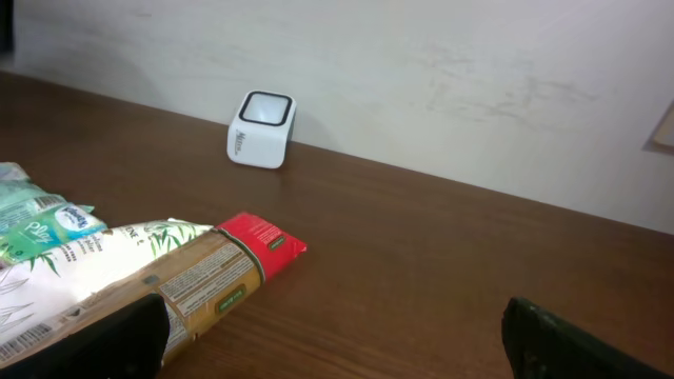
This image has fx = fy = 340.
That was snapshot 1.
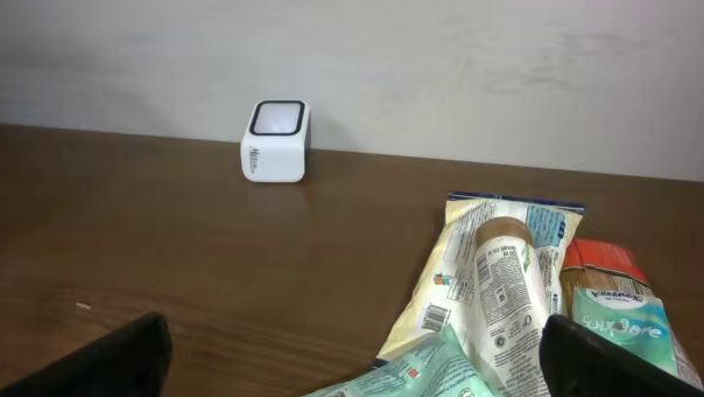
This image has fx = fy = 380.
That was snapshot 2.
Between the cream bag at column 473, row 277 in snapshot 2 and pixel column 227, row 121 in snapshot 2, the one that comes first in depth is the cream bag at column 473, row 277 in snapshot 2.
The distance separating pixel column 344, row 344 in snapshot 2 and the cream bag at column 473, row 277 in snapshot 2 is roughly 0.116 m.
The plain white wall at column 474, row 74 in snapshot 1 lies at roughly 0.533 m from the camera.
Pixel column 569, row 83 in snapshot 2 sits 0.539 m from the camera.
